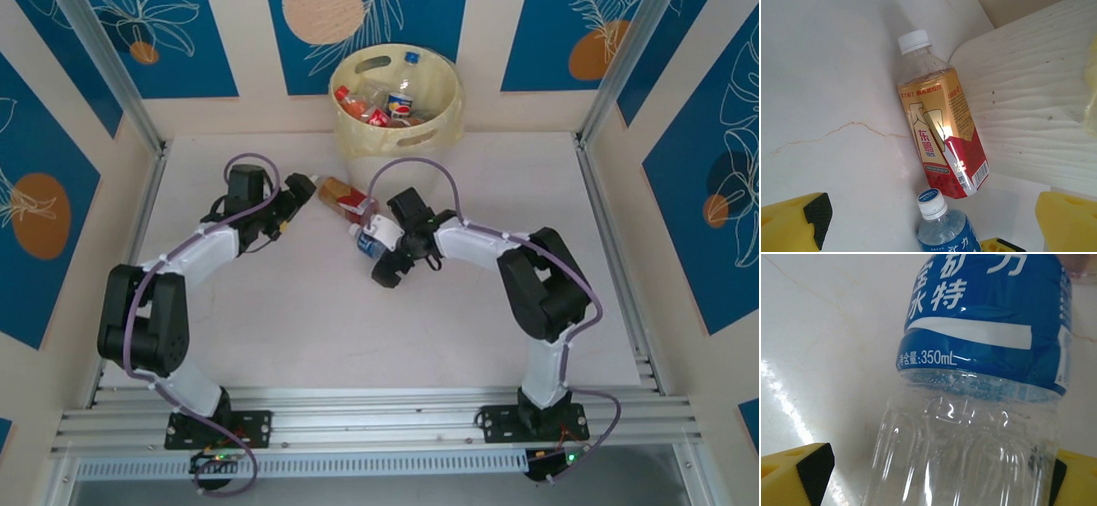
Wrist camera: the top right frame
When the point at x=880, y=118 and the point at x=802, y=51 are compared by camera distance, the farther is the point at x=880, y=118.
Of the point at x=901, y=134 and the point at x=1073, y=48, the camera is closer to the point at x=1073, y=48.
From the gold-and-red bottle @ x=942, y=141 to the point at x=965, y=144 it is 3 cm.
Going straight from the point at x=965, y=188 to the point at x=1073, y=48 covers 16 cm.
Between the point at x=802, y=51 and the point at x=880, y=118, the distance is 9 cm.
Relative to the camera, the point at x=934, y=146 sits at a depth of 21 cm.
